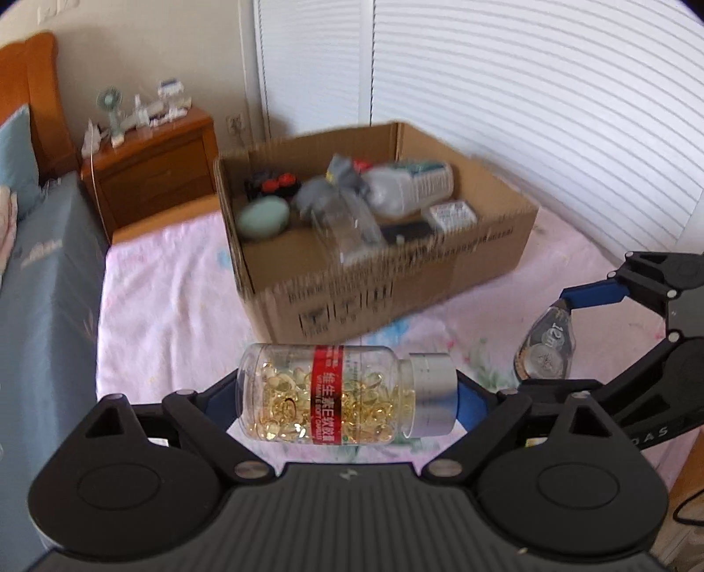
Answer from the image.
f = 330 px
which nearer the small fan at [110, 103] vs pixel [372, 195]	pixel [372, 195]
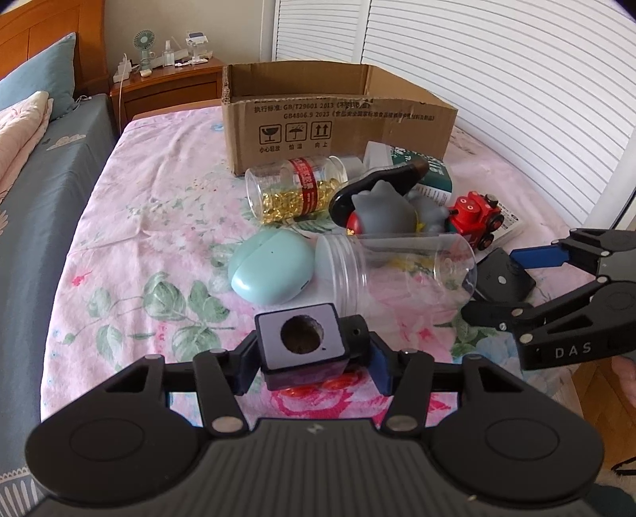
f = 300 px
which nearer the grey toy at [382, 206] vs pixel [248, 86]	grey toy at [382, 206]
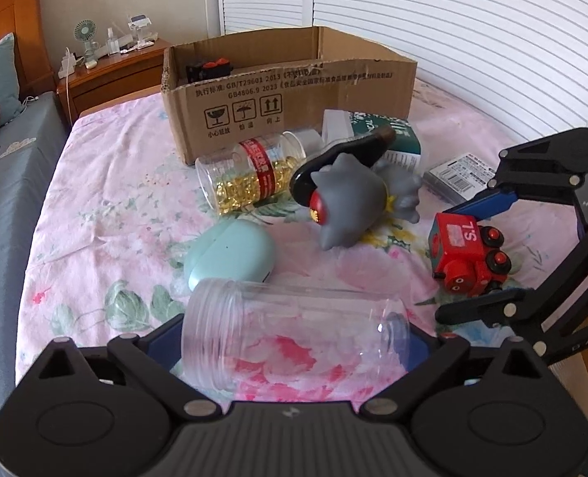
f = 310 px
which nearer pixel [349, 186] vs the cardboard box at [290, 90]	pixel [349, 186]
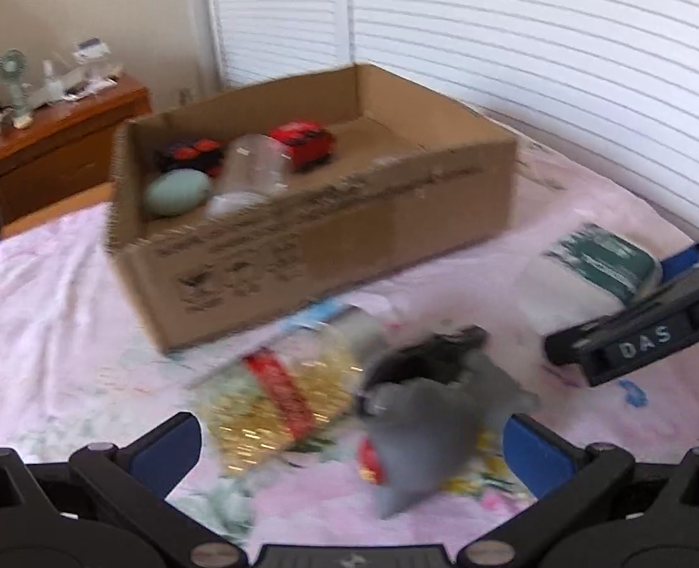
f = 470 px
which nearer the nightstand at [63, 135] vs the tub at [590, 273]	tub
